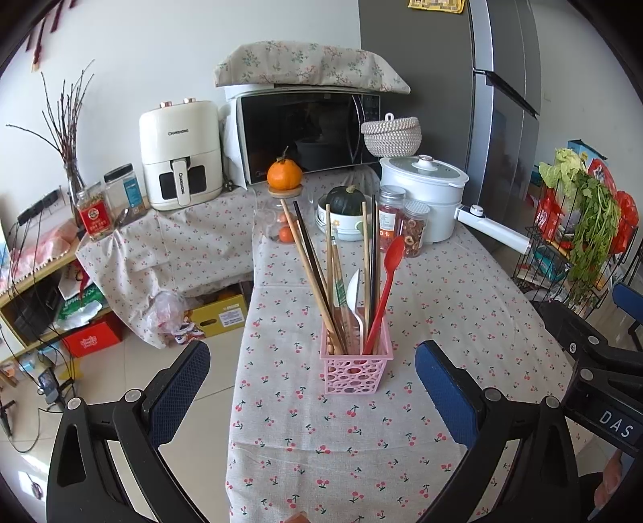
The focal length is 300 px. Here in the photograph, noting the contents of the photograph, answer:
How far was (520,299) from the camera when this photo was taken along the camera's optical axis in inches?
15.99

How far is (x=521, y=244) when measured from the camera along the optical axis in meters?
0.41

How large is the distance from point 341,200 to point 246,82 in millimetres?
363

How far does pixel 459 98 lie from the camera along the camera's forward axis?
21.18 inches

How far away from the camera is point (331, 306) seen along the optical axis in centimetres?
28.6

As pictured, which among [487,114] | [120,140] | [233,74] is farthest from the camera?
[120,140]

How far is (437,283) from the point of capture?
47.4cm

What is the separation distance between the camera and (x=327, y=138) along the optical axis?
0.65 meters

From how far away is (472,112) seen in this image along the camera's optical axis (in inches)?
20.85

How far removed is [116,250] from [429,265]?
79.7cm

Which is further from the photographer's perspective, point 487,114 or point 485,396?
point 487,114

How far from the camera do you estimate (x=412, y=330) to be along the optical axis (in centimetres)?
38.6

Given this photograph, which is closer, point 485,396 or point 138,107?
point 485,396

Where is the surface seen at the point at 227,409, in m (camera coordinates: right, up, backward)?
(-0.236, -0.375, -0.570)

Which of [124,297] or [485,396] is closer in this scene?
[485,396]

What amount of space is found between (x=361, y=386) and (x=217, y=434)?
478 millimetres

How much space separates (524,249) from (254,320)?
600 mm

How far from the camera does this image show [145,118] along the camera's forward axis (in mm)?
432

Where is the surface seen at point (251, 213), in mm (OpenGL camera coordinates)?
(-182, 171, -697)

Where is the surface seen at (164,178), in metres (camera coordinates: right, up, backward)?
(-0.391, 0.243, -0.527)

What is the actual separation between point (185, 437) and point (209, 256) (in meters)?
0.53

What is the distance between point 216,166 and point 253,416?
24.34 inches

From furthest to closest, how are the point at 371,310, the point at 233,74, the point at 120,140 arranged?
the point at 120,140
the point at 233,74
the point at 371,310
